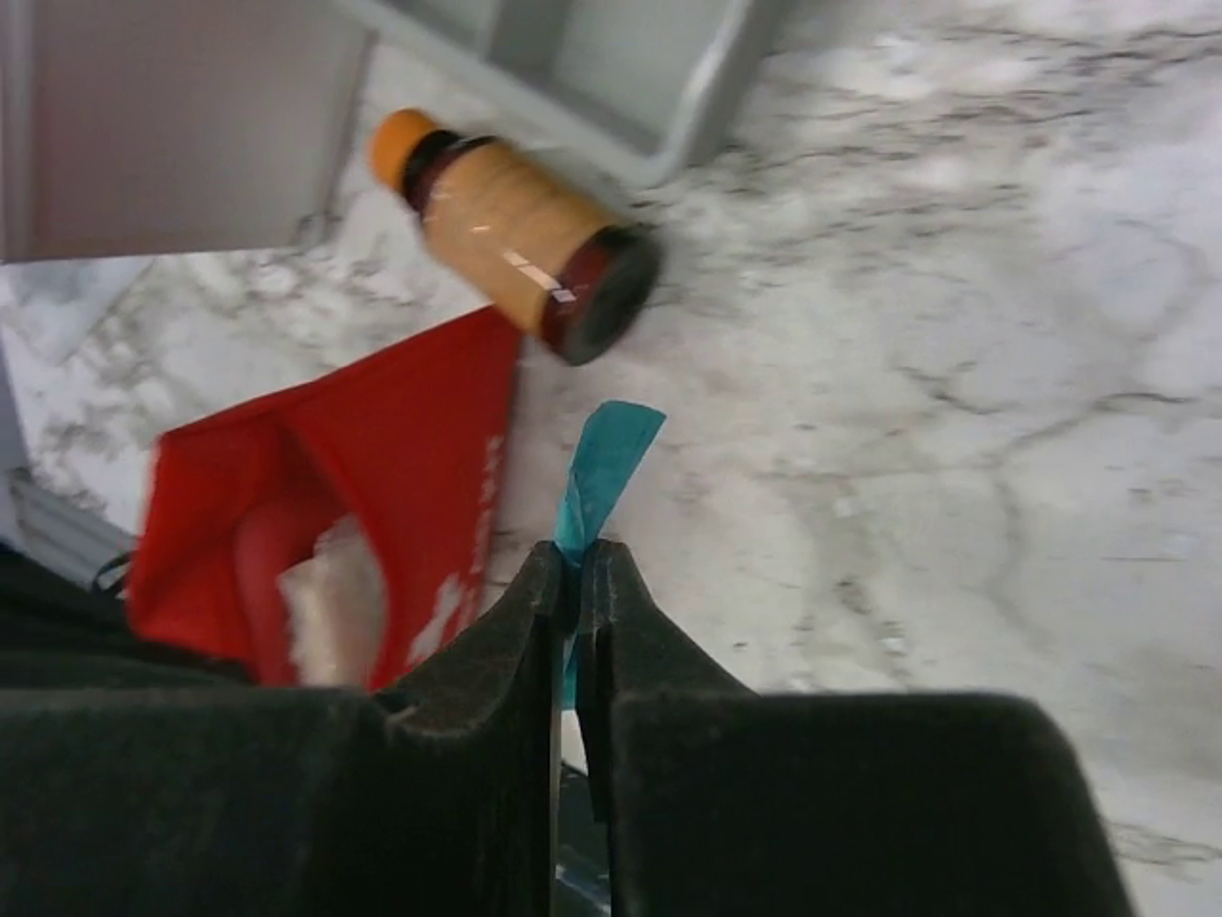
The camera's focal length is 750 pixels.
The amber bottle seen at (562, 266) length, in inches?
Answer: It measures roughly 4.0 in.
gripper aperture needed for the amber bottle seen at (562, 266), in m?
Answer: I'd put it at 0.039 m.
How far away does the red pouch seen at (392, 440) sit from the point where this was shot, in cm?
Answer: Its depth is about 21.2 cm.
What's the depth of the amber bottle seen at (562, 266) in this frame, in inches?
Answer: Estimated at 8.1 in.
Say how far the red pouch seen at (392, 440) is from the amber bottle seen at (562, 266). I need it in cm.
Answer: Close to 6.8 cm.
